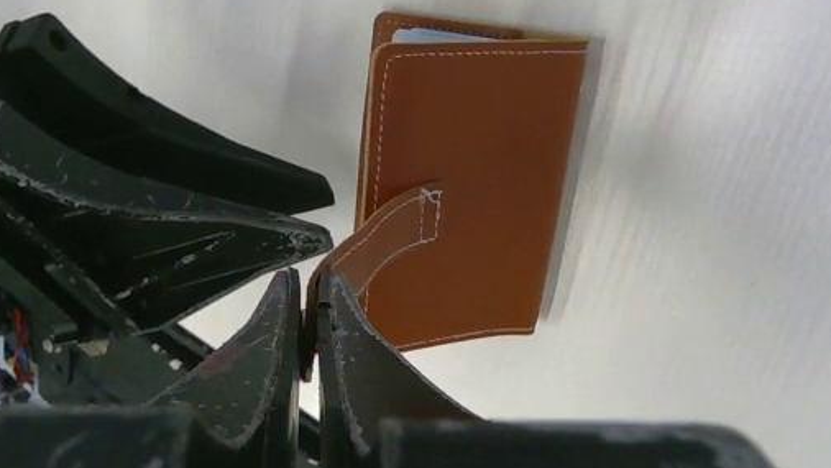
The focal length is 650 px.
1. What's the camera depth reading for the card holder seen at (467, 120)?
7.7 inches
2. I need the length of the card holder seen at (467, 120).
4.5 inches
